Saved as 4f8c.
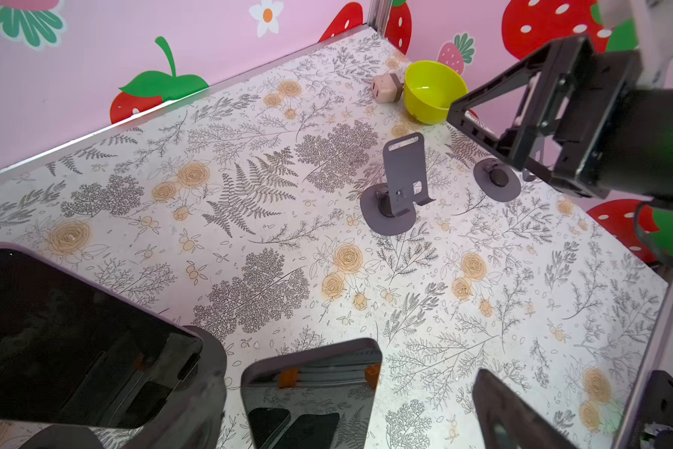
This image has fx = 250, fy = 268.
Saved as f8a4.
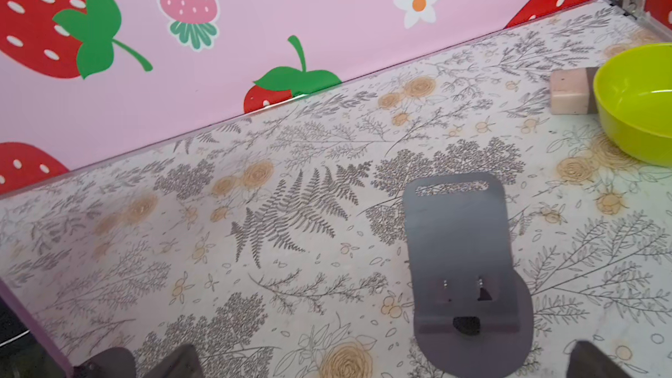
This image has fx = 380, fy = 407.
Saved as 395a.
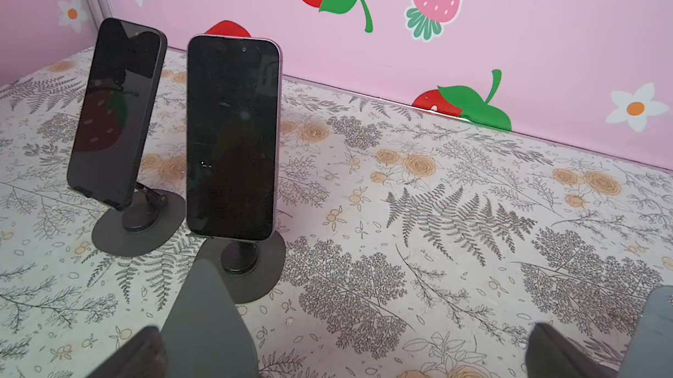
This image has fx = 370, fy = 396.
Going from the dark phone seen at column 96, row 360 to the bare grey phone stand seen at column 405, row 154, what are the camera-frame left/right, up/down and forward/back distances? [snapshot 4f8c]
Right by 22.6 centimetres, up by 16.4 centimetres, forward by 13.9 centimetres.
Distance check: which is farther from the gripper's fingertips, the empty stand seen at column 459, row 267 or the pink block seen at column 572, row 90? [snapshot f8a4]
The pink block.
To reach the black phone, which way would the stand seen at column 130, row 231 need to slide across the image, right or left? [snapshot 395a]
Right.
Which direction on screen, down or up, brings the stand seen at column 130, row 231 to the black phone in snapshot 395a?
Up.
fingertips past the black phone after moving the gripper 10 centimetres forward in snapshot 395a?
No.
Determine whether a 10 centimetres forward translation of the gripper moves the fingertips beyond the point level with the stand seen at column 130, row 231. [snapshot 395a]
No.
